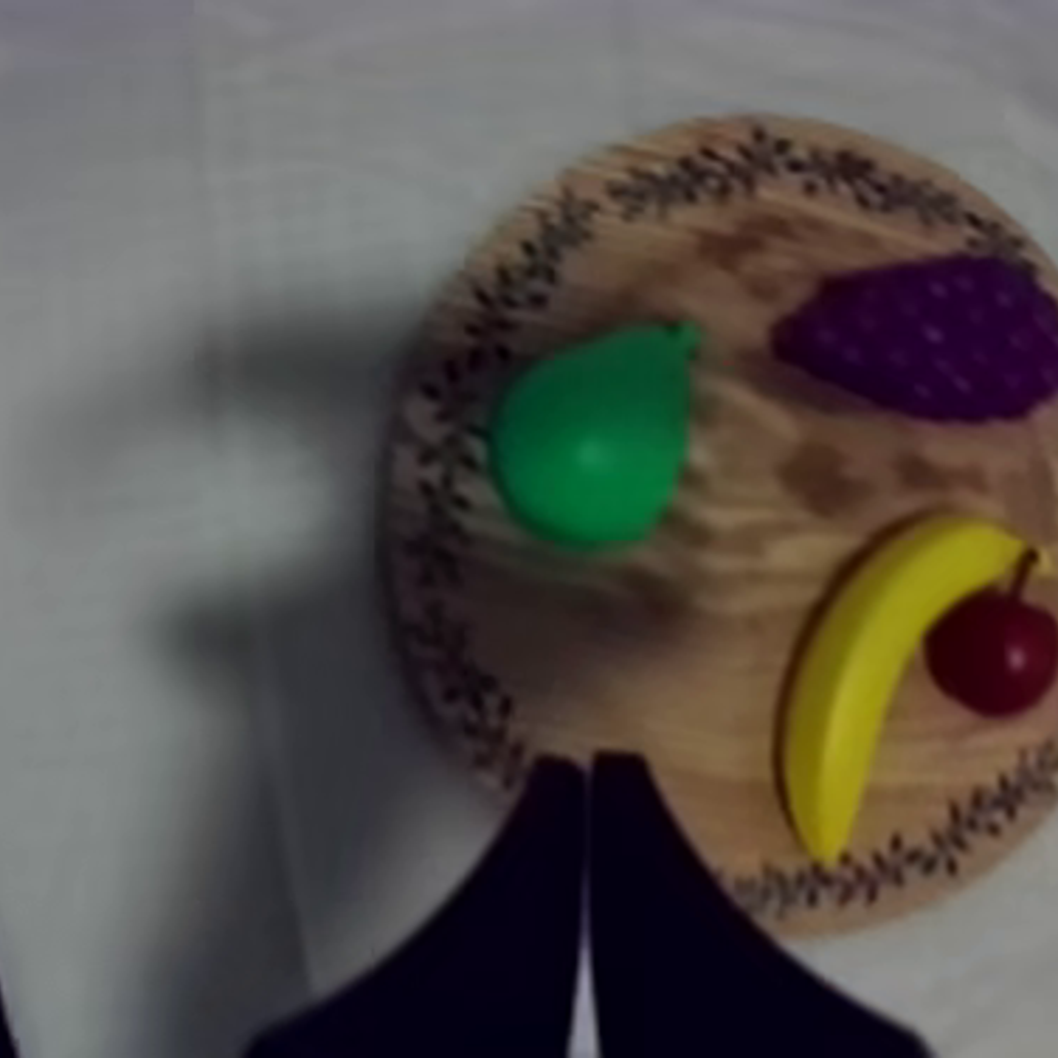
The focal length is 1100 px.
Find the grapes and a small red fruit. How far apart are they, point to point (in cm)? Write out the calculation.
Grapes: pixel (935, 333), depth: about 36.6 cm
Small red fruit: pixel (994, 651), depth: about 37.4 cm
Difference in the image plane: about 11.4 cm
Depth difference = 37.4 - 36.6 = 0.8 cm
Distance = sqrt(difference in the image plane^2 + depth difference^2) = sqrt(11.4^2 + 0.8^2) = 11.4 cm
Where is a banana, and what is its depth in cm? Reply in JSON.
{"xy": [870, 671], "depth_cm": 36.5}
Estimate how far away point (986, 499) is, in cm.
41.5
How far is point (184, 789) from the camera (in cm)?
34.7
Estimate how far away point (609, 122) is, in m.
0.391
